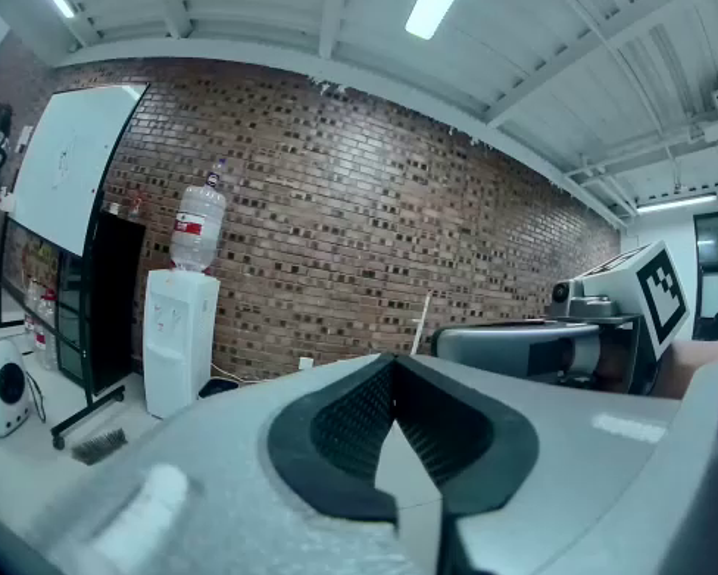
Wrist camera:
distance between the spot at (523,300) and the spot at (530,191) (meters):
1.15
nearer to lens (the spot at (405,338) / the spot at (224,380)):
spot at (224,380)
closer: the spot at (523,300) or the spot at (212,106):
spot at (212,106)
